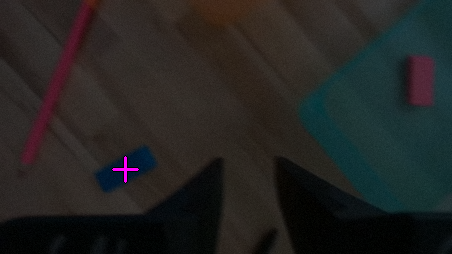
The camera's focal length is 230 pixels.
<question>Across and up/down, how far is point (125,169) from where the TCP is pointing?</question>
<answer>10.2 centimetres to the left and 4.9 centimetres down.</answer>
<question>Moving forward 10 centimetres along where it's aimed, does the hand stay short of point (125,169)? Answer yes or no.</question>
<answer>No.</answer>
